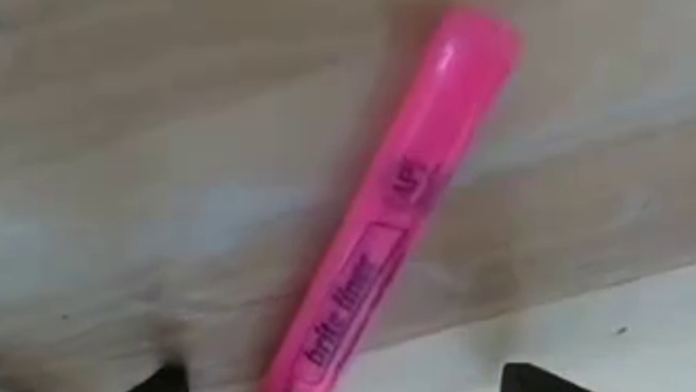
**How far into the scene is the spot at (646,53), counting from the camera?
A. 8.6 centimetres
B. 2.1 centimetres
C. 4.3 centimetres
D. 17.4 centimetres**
A

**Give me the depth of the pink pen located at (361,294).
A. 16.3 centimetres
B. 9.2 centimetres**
B

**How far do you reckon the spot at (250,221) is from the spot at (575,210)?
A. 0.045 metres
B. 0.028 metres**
A

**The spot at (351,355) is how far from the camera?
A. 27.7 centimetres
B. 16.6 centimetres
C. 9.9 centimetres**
C

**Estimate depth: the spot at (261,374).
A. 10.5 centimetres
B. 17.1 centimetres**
A

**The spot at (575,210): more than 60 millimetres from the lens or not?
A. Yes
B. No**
A

